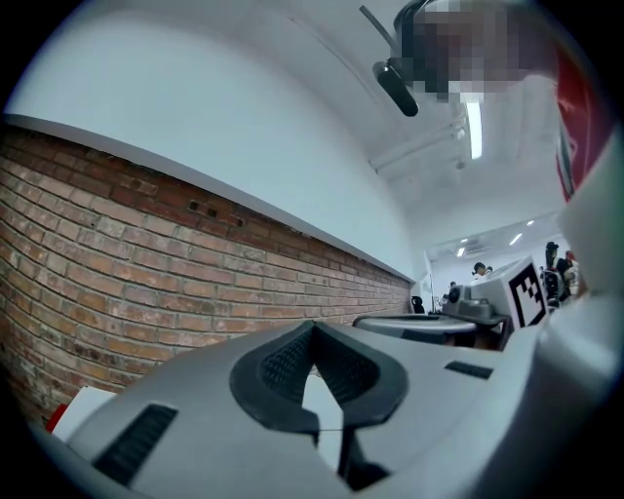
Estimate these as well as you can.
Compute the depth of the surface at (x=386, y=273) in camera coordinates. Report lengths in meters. 1.723 meters
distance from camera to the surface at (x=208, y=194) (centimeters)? 51.5 centimeters
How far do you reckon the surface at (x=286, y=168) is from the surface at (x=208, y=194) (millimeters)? 377 millimeters
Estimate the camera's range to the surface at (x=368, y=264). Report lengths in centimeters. 137.2 centimeters
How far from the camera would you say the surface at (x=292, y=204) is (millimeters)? 644 millimeters
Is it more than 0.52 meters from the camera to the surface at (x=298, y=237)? yes
